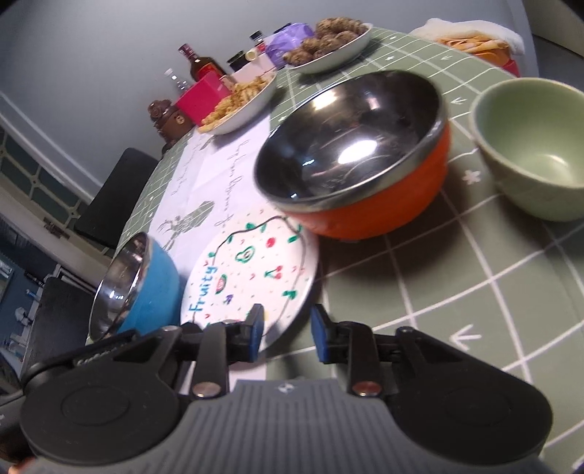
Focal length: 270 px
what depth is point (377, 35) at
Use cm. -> Looks like 41.3 cm.
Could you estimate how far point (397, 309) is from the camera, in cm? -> 14.4 cm or so.
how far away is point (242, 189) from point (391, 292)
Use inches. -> Just about 9.4 in.
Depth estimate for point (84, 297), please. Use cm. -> Roughly 55.1 cm.
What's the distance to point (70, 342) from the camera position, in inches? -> Looks like 18.8 in.
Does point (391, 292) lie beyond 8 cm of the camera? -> yep
